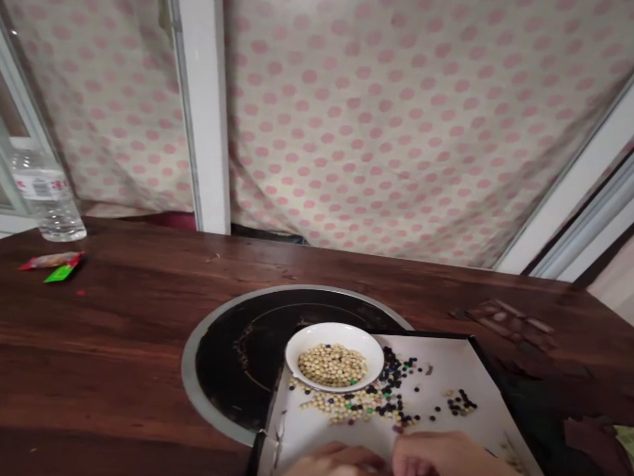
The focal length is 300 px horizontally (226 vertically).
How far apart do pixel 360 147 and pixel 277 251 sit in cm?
33.8

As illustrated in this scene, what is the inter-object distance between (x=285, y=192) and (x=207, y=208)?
174mm

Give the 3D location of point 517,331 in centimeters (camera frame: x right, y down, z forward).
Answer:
(33.3, 20.4, 45.2)

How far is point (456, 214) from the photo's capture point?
68.7cm

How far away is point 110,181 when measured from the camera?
0.763 metres

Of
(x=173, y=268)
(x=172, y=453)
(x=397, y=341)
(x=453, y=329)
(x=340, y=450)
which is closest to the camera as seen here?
(x=340, y=450)

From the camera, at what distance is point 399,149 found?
2.037 ft

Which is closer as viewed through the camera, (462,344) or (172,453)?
(172,453)

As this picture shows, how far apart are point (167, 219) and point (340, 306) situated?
665 mm

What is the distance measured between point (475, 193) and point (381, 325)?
0.464m

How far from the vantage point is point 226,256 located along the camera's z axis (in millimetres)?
610

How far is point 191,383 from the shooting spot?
0.316 metres

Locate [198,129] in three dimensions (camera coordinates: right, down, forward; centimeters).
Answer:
(-20.9, -25.7, 58.5)

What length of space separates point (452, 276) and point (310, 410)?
476mm

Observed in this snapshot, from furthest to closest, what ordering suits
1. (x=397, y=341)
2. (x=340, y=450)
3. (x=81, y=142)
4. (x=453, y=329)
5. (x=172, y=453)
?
(x=81, y=142) > (x=453, y=329) > (x=397, y=341) > (x=172, y=453) > (x=340, y=450)

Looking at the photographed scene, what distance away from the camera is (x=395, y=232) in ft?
2.418

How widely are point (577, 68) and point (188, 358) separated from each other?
2.780ft

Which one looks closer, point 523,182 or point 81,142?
point 523,182

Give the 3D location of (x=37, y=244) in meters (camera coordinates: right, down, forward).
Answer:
(-0.494, 0.019, 0.575)

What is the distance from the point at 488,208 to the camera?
26.94 inches

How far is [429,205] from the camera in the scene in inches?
27.55

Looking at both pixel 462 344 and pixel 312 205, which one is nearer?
pixel 462 344

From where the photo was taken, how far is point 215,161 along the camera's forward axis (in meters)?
0.616
